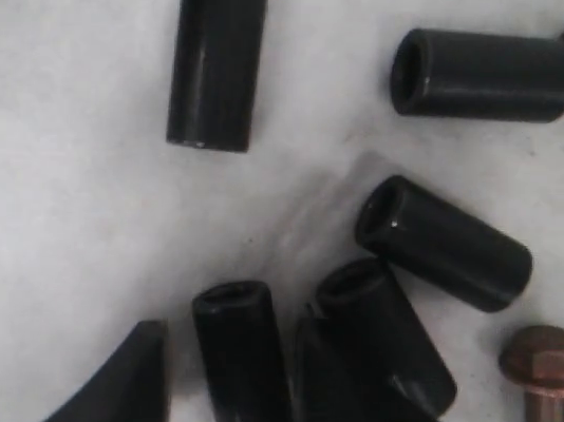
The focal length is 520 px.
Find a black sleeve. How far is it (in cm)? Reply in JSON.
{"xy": [242, 365], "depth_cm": 11.3}
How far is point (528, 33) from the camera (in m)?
0.13
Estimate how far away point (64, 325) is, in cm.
12.3
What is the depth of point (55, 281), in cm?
12.2
